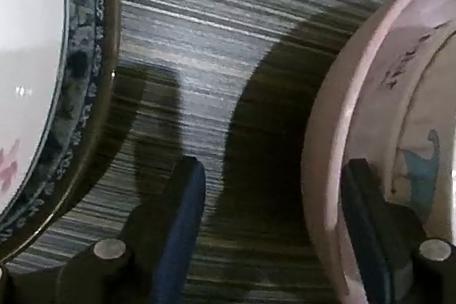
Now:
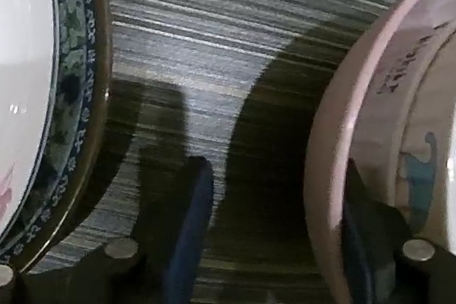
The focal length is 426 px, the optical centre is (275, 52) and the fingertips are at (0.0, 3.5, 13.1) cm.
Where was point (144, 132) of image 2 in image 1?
[148, 110]
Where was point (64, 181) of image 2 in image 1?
[69, 156]
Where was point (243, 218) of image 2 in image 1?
[240, 197]
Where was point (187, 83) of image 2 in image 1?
[191, 63]
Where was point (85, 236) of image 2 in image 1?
[87, 212]
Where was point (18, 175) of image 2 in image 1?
[24, 149]
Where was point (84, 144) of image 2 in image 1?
[90, 119]
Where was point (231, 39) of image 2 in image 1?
[235, 21]
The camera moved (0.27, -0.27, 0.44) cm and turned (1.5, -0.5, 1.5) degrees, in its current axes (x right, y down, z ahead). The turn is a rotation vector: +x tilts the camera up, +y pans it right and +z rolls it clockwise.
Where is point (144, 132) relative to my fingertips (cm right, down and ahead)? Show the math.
Same point in image 1: (148, 110)
Lens distortion: small
Corrected for the turn = (148, 110) rotated by (-1.5, 0.5, -1.5) degrees = (153, 125)
Parallax in x = 153 - 144 = 9 px, too small to triangulate
Depth ~ 16.3 cm
Right of the camera ~ -5.2 cm
Down from the camera ~ 3.2 cm
From the fingertips = (right, down, depth) - fingertips = (-5.2, 3.2, 16.3) - (0.0, 3.5, 13.1) = (-5.2, -0.3, 3.2) cm
Between the fingers? no
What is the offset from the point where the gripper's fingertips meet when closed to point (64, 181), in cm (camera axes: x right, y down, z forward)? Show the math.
Same point in image 1: (69, 156)
Lens distortion: too large to triangulate
Depth ~ 12.7 cm
Right of the camera ~ -7.1 cm
Down from the camera ~ 4.4 cm
From the fingertips = (right, down, depth) - fingertips = (-7.1, 4.4, 12.7) - (0.0, 3.5, 13.1) = (-7.1, 0.9, -0.4) cm
Between the fingers? no
